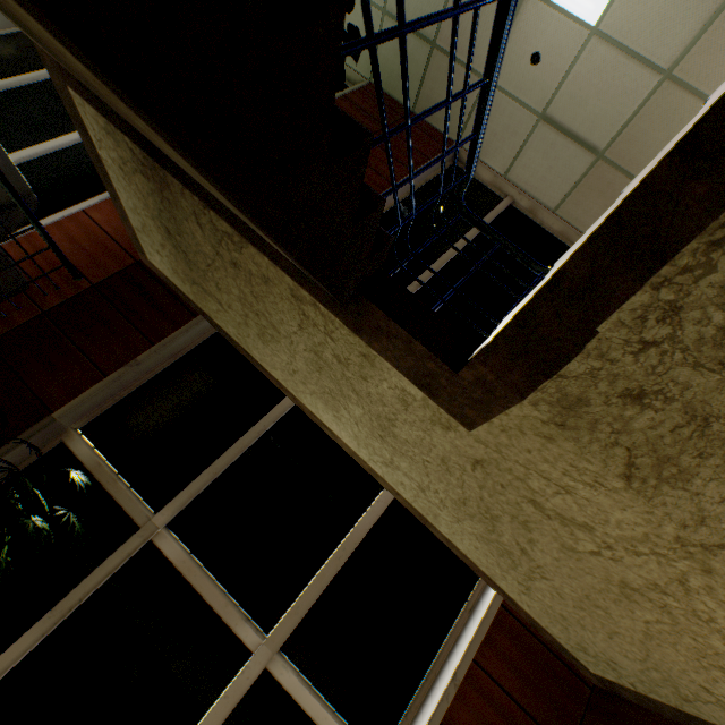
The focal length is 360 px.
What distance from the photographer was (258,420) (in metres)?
3.71

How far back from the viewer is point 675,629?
5.76ft

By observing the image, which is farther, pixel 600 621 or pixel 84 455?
pixel 84 455

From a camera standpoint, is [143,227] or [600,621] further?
[143,227]

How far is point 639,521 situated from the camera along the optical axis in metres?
1.44

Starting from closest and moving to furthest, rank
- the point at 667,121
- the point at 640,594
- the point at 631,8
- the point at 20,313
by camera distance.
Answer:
1. the point at 640,594
2. the point at 20,313
3. the point at 631,8
4. the point at 667,121

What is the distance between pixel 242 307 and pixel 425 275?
2.85 meters

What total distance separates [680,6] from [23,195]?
6.66 m

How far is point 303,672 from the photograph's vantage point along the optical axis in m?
2.91

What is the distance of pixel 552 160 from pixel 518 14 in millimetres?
1855

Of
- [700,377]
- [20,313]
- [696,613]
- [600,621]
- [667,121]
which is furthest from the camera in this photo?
[667,121]

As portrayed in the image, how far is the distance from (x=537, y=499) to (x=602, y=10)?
18.5ft

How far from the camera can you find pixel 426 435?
219 centimetres

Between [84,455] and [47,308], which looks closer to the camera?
[84,455]

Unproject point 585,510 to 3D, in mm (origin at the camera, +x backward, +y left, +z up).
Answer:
(-1625, -998, -663)

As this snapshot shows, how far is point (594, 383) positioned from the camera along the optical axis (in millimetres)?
1307

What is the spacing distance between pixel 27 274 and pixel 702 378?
4.84 metres

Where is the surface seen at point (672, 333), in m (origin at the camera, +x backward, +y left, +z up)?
(-1.17, -1.00, 0.09)

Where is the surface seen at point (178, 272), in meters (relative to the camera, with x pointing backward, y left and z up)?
(-3.42, 1.74, 0.85)

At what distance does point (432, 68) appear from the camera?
5746 mm

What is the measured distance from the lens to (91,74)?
2.06 feet

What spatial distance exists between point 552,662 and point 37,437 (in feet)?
15.9

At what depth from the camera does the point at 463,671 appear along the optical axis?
116 inches
